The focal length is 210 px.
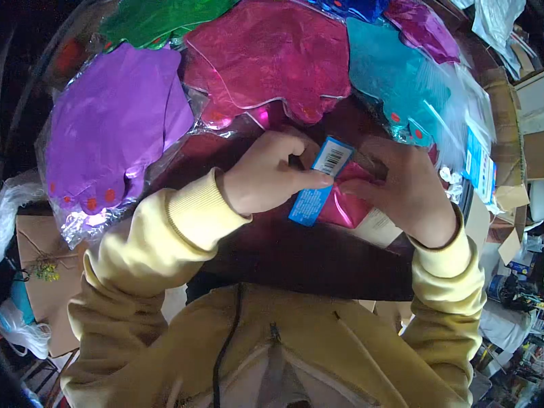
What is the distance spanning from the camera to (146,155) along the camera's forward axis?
21.2 centimetres

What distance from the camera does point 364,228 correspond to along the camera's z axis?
0.24 m

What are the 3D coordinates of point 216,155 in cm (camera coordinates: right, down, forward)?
(-6.8, -5.9, 24.4)

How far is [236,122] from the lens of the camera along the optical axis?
9.60 inches

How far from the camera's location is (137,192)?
220 mm

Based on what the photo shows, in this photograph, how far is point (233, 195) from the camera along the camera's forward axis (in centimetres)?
16.2

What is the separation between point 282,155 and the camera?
0.18 metres

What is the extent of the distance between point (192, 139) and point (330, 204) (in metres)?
0.18

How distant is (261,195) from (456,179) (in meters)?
0.39

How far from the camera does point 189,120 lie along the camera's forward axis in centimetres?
22.1

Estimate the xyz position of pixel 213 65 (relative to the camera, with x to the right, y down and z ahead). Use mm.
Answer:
(-74, -170, 208)

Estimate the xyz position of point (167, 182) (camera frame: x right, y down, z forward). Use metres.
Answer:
(-0.128, -0.026, 0.234)

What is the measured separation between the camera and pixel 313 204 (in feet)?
0.74

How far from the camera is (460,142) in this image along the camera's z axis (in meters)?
0.27

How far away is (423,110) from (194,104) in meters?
0.34
